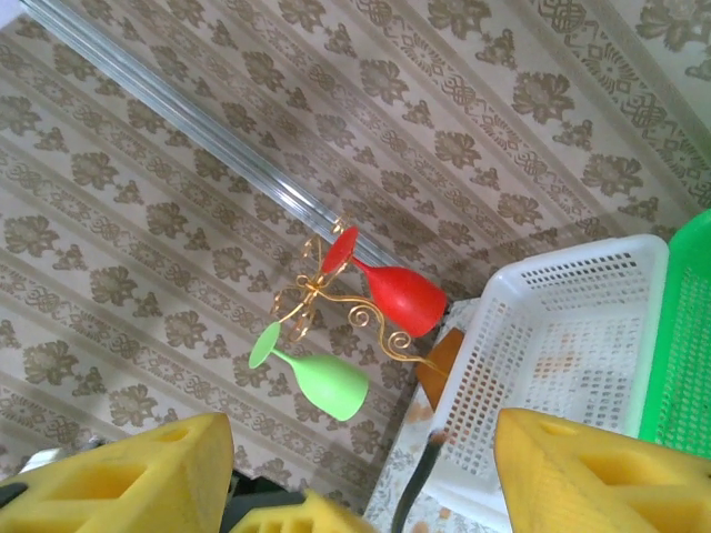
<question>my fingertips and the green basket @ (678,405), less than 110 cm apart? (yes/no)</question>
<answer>Yes.</answer>
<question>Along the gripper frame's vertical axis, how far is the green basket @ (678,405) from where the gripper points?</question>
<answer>21.2 cm down.</answer>
